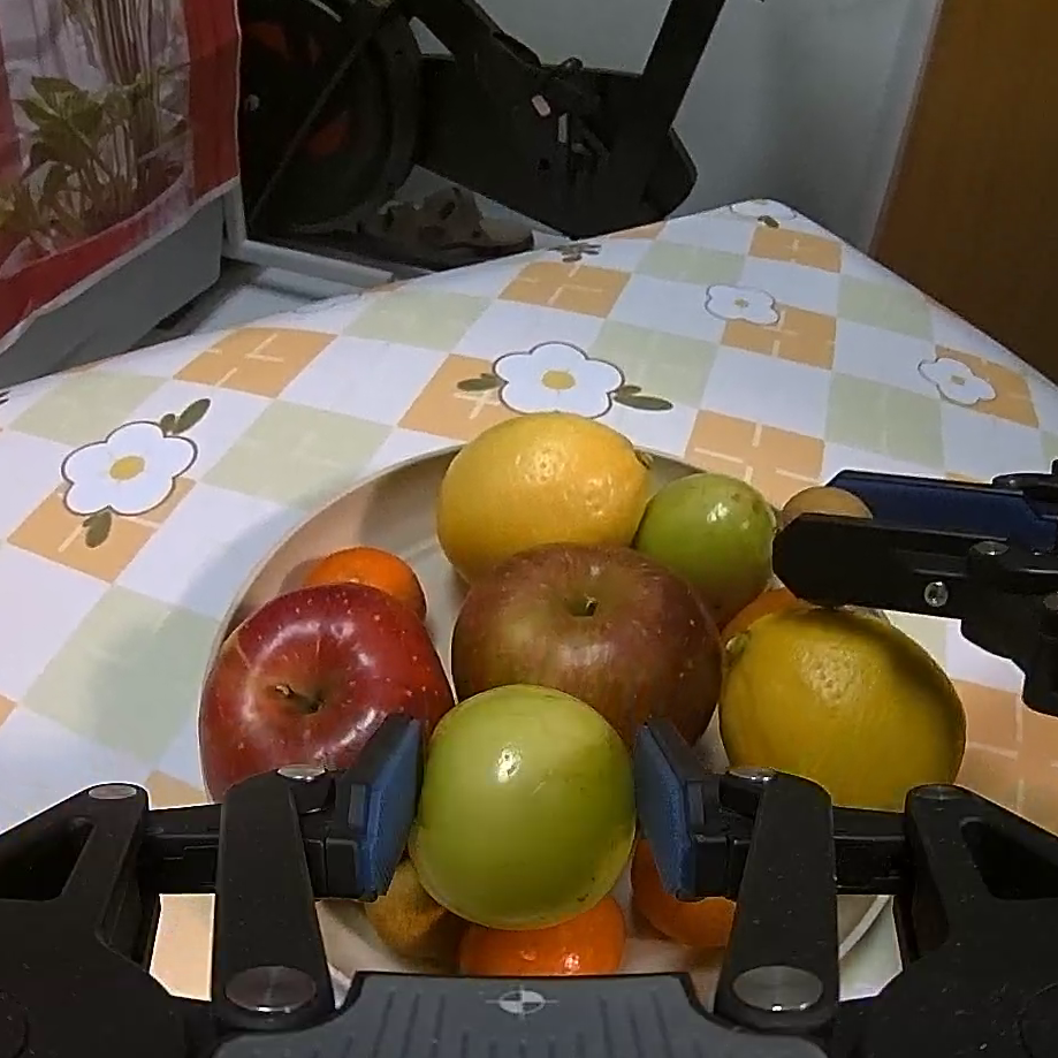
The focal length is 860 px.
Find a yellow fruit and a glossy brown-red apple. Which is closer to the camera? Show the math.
Yellow fruit: at (543, 478), depth ≈ 23.2 cm
Glossy brown-red apple: at (320, 665), depth ≈ 18.1 cm
Compare the depths: 18.1 < 23.2
Closer: glossy brown-red apple
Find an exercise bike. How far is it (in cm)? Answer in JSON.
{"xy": [345, 104], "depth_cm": 111.4}
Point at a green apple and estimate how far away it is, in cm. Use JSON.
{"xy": [525, 821], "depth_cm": 13.3}
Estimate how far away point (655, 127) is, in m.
1.002
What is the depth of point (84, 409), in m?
0.332
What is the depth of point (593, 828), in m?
0.137
